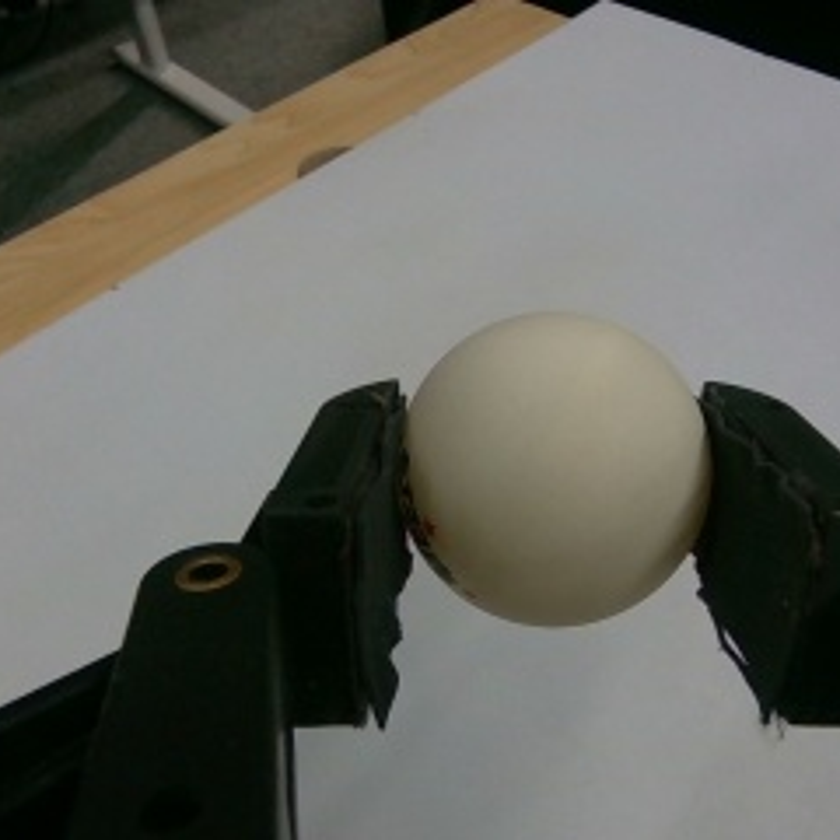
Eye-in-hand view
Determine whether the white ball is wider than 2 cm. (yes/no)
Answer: Yes
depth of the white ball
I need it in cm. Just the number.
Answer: 8.9
